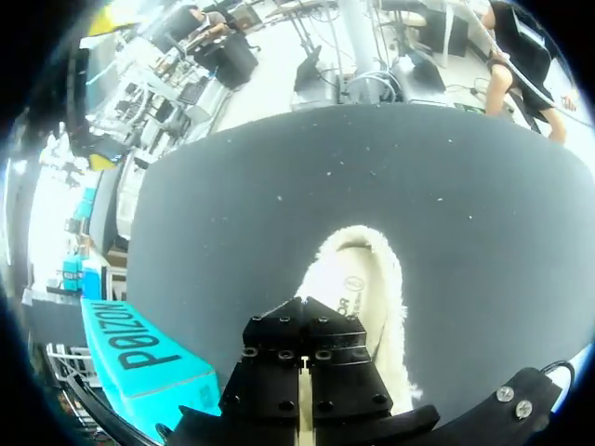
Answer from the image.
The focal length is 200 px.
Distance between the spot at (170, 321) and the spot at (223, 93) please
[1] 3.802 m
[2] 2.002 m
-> [2] 2.002 m
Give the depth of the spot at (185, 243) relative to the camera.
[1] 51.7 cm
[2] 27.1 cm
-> [2] 27.1 cm
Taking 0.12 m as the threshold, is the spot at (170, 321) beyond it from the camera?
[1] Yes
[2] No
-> [1] Yes
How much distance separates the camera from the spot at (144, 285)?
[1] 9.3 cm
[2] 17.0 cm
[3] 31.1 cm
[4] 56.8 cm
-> [3] 31.1 cm
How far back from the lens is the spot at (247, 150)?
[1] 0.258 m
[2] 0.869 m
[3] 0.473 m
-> [1] 0.258 m
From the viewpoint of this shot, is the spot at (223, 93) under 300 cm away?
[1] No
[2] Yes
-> [2] Yes
